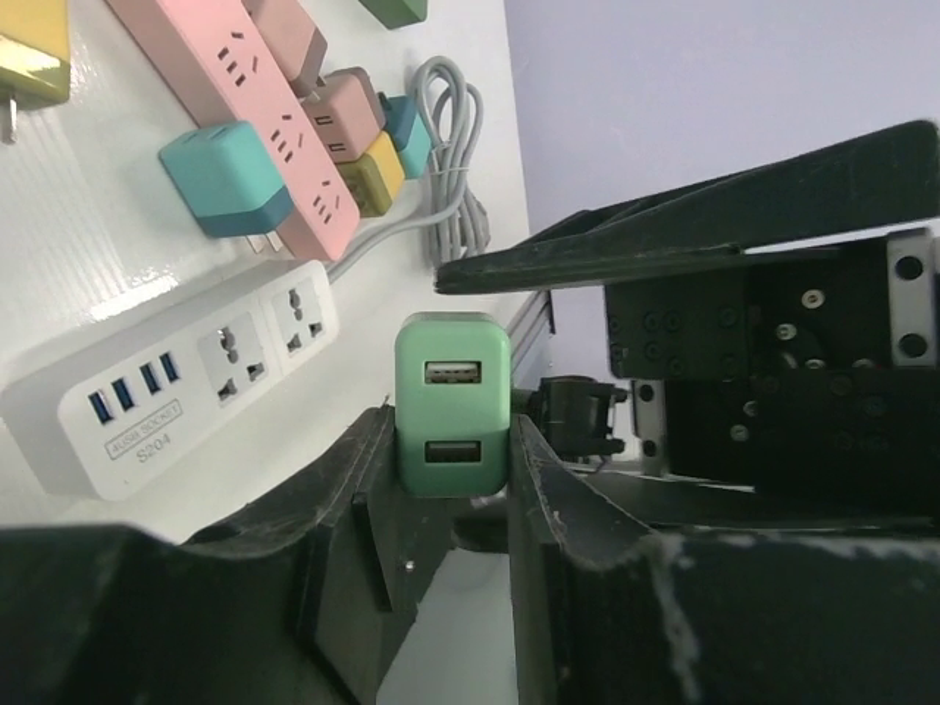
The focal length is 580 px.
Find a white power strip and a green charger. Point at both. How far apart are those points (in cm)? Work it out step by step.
White power strip: pixel (103, 419), depth ≈ 20.4 cm
Green charger: pixel (451, 356), depth ≈ 12.5 cm
Offset in the image plane ≈ 13.0 cm
Depth offset = 20.4 - 12.5 = 7.9 cm
Straight-line distance = sqrt(offset in the image plane^2 + depth offset^2) = sqrt(13.0^2 + 7.9^2) = 15.2 cm
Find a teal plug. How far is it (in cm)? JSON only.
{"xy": [221, 168], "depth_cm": 24.6}
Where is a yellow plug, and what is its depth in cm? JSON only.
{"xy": [34, 25], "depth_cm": 18.2}
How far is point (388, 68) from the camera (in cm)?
42.7
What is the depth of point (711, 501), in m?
0.154
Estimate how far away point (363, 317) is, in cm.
40.8
